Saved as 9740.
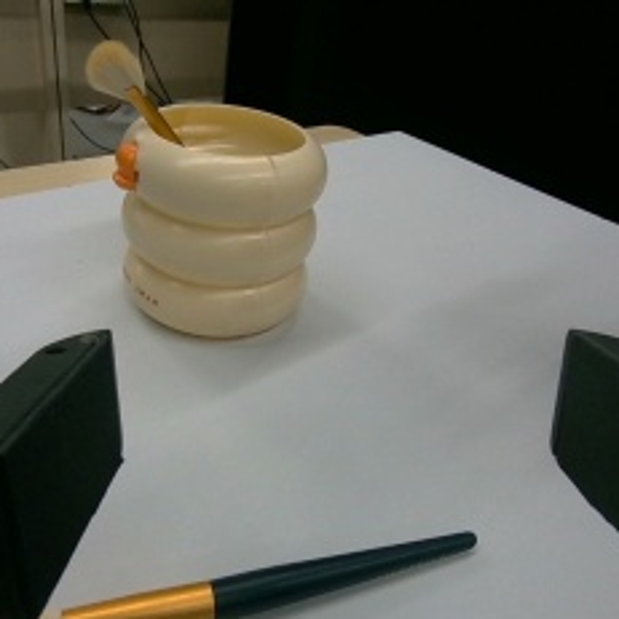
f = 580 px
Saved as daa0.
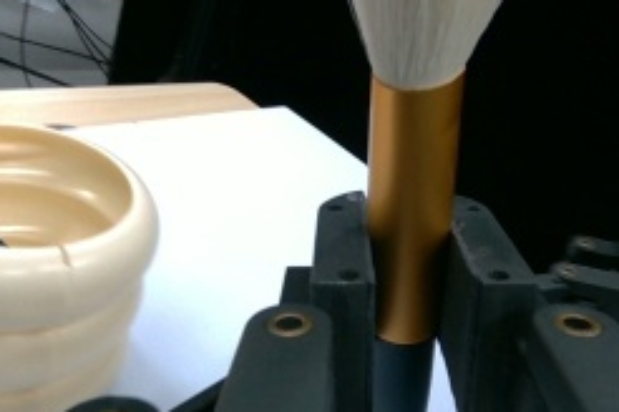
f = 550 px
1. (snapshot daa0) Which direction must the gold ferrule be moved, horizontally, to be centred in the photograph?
Left.
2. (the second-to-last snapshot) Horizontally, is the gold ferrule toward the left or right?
Left.
